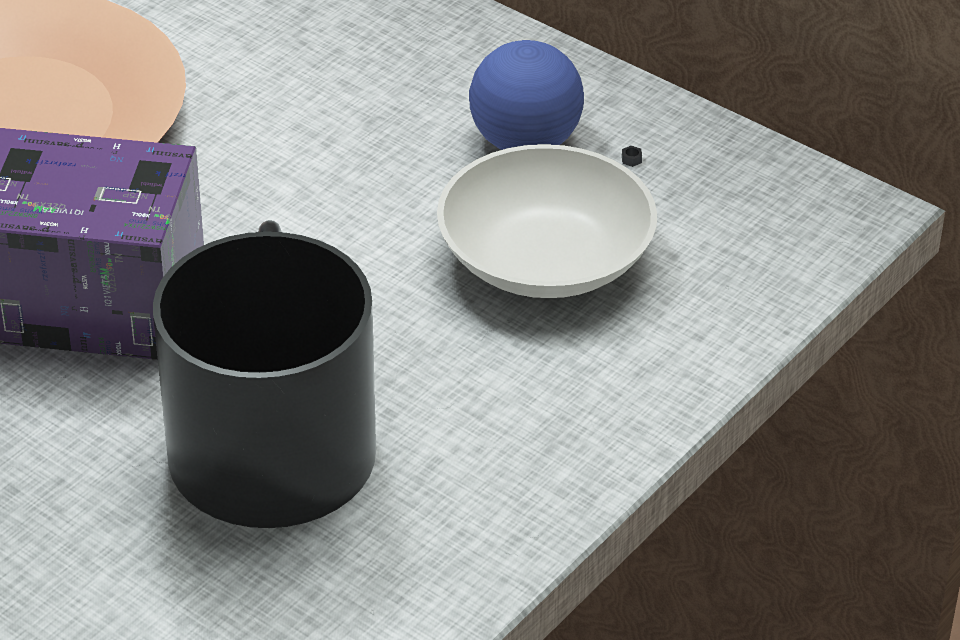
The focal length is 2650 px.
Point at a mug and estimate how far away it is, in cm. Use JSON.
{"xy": [267, 419], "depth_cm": 108.6}
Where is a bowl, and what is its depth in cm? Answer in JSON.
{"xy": [546, 219], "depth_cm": 127.6}
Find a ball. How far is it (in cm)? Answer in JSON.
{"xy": [526, 95], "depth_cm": 127.9}
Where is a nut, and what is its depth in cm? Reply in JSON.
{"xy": [629, 153], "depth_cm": 131.8}
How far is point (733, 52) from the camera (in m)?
1.415
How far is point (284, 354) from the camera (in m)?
1.182
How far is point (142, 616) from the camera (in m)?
1.092
